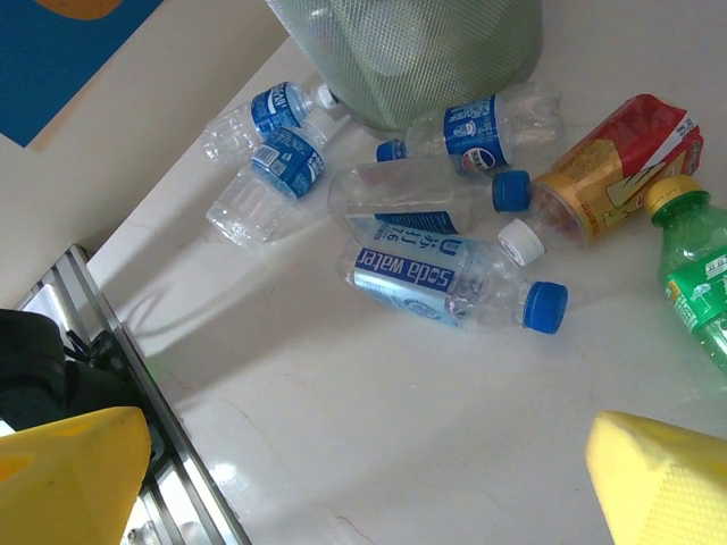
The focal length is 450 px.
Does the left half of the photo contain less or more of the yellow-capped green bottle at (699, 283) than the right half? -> less
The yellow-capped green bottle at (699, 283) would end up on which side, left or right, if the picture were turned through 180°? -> left
